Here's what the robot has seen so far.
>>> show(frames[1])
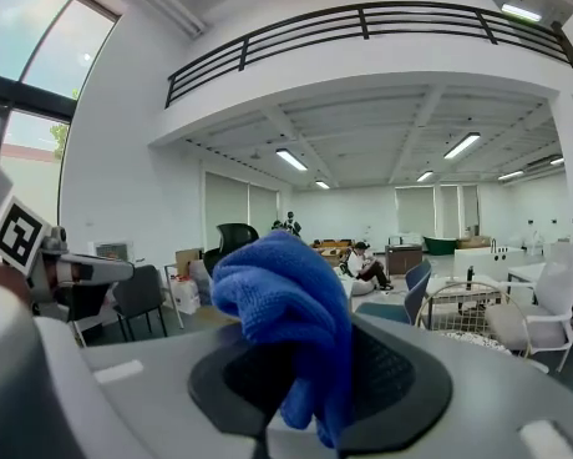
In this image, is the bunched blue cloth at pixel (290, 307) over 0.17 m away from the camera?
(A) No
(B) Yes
A
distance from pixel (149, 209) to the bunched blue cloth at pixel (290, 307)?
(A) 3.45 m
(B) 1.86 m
A
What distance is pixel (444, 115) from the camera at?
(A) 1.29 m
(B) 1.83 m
B
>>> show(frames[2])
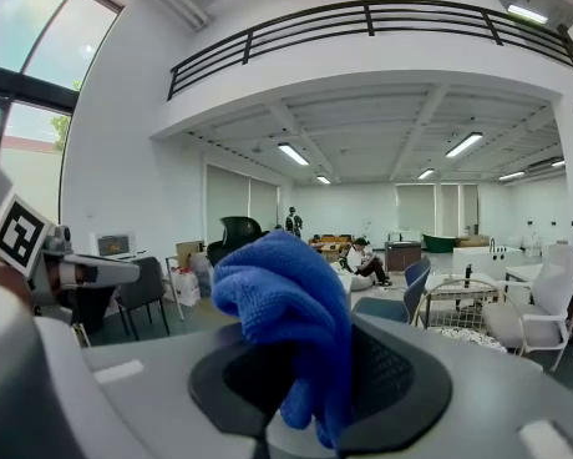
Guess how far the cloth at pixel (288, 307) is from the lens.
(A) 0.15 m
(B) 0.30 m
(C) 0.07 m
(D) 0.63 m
C
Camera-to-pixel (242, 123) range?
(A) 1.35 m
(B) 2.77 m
B
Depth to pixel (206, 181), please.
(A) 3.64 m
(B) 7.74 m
A
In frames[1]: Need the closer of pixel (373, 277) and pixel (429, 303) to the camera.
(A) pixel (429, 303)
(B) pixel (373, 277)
A
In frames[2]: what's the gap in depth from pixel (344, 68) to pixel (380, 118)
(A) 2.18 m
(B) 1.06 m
B
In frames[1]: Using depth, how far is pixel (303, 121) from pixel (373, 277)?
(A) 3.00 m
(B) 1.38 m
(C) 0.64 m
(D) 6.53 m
A
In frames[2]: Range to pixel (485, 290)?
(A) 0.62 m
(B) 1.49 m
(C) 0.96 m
C
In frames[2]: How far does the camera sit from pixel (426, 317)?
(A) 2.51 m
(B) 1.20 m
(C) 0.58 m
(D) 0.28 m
B
